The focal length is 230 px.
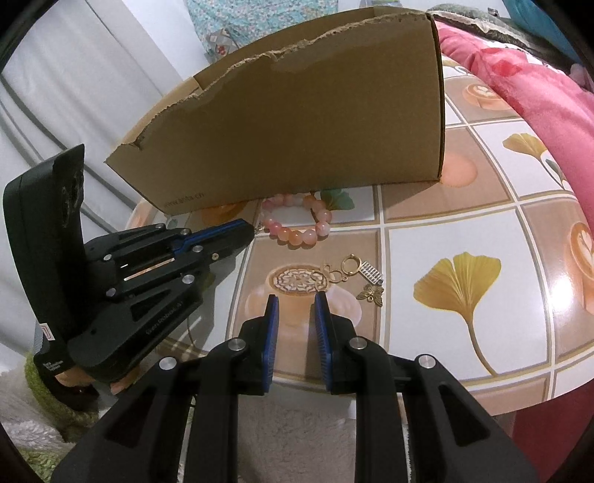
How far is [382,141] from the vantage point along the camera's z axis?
0.119 meters

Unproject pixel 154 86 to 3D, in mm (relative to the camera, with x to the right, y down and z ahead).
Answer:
(-1080, -1229, 1190)

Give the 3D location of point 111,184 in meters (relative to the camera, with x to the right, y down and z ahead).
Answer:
(-1.112, -0.372, 1.024)

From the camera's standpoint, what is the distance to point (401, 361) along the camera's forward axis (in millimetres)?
67

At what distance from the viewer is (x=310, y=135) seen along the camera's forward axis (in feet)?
0.418

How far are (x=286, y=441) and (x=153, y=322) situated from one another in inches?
3.85

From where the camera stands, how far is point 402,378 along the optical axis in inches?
2.44

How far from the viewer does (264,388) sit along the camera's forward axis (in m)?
0.065

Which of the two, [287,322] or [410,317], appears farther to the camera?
[287,322]

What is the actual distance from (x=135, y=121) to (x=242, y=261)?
64.78 inches

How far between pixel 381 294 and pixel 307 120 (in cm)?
10.6

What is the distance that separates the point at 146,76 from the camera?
3.602 feet

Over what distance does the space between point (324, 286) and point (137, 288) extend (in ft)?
0.351

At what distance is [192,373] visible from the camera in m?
0.066

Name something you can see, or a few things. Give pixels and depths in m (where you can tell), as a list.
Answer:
- gold charm bracelet (349, 273)
- desk (464, 238): 0.106 m

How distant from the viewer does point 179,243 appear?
14.5cm

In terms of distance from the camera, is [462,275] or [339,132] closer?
[462,275]

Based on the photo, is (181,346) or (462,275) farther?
(181,346)
